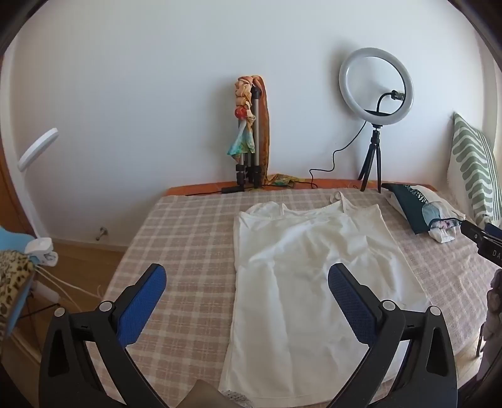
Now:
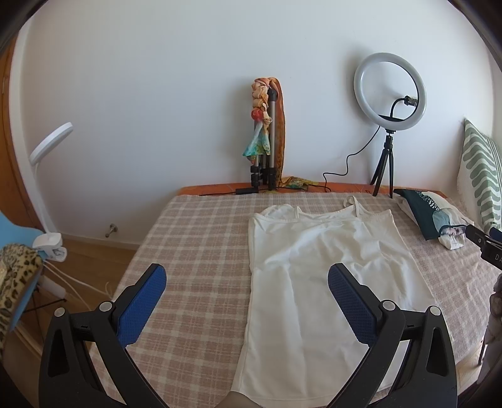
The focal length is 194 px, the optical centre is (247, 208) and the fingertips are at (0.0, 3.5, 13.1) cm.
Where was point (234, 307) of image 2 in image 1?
[219, 306]
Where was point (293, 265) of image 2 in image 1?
[278, 263]
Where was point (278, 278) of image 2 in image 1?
[262, 276]
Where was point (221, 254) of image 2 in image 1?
[206, 253]
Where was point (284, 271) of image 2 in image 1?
[269, 269]
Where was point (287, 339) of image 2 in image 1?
[272, 337]
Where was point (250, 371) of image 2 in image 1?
[236, 370]
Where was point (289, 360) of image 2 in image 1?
[275, 358]
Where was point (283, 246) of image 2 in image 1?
[267, 244]
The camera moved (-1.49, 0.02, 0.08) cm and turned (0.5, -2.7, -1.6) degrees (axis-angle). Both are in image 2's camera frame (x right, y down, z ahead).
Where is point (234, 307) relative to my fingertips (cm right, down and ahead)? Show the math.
Same point in image 1: (219, 306)
Lens distortion: too large to triangulate
Depth by eye: about 27.0 cm
Right of the camera: about -2.1 cm
Down from the camera: about 15.3 cm
From the fingertips = (right, down, depth) - fingertips = (-2.1, 15.3, 27.0) - (0.0, 3.5, 13.1) = (-2.1, 11.8, 13.9) cm
Between the fingers? no
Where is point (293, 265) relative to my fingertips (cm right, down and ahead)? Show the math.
Same point in image 1: (278, 263)
Lens distortion: small
Without the rotation = (278, 263) rotated by (-0.5, 2.7, 1.6) degrees = (286, 266)
Parallax in x = 286 - 293 = -7 px, too small to triangulate
Depth by eye: about 32.6 cm
Right of the camera: about 8.1 cm
Down from the camera: about 10.2 cm
From the fingertips = (right, down, depth) - fingertips = (8.1, 10.2, 32.6) - (0.0, 3.5, 13.1) = (8.1, 6.7, 19.5) cm
Between the fingers? no
